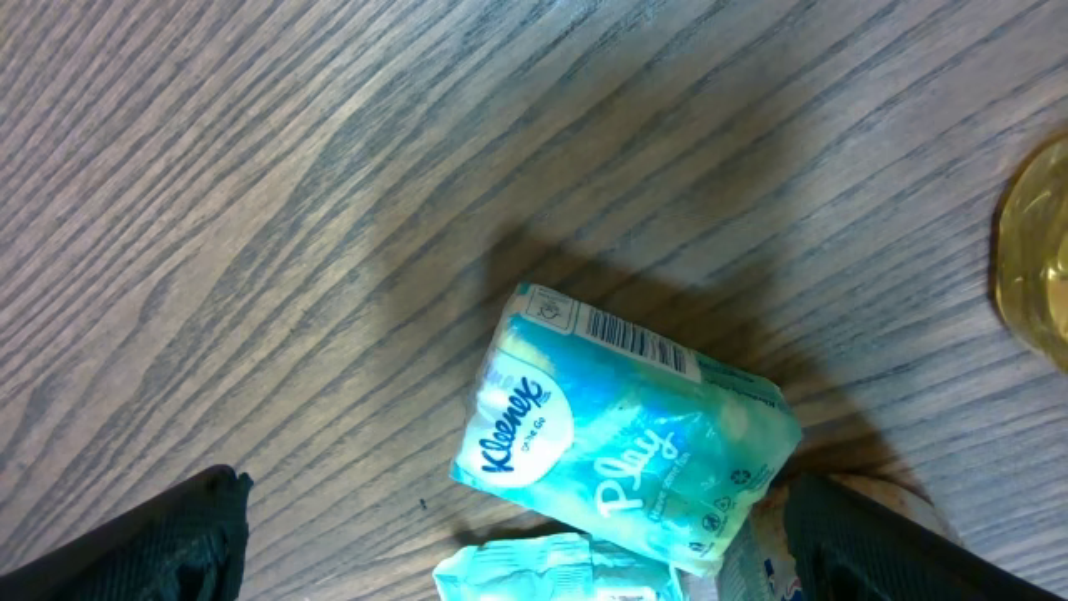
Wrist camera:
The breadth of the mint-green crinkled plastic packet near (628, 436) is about 7.4 cm.
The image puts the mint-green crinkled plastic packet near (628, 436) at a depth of 12.7 cm.
